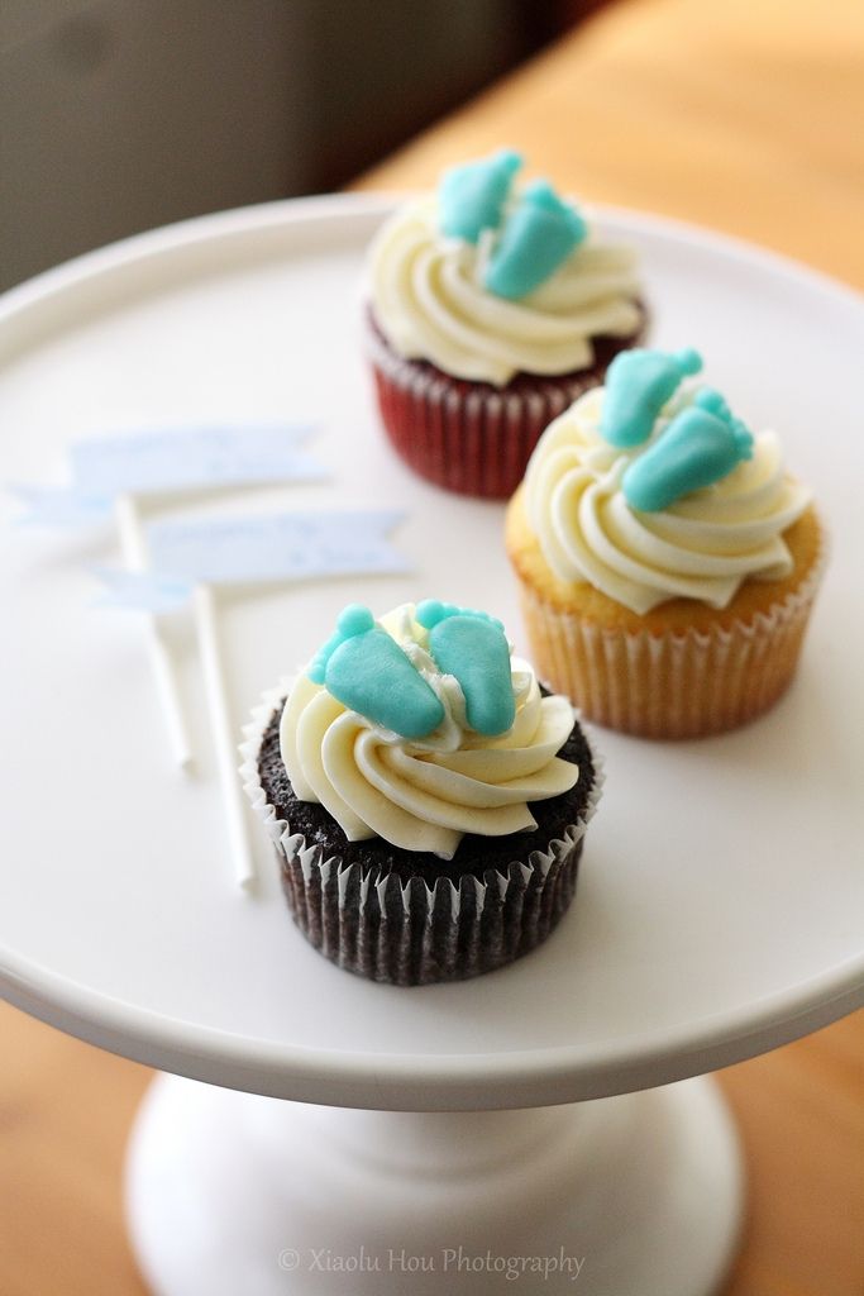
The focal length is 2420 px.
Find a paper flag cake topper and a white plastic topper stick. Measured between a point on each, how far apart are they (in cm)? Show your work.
Paper flag cake topper: at (254, 553), depth: about 58.6 cm
White plastic topper stick: at (222, 735), depth: about 53.7 cm
Difference in the image plane: about 4.2 cm
Depth difference = 58.6 - 53.7 = 4.9 cm
Distance = sqrt(difference in the image plane^2 + depth difference^2) = sqrt(4.2^2 + 4.9^2) = 6.5 cm
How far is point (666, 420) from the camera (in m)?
0.539
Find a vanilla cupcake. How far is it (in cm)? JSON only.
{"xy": [662, 554], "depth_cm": 52.9}
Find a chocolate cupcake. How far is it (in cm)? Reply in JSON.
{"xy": [423, 796], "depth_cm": 47.7}
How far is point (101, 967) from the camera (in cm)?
48.3
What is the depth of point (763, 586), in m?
0.539
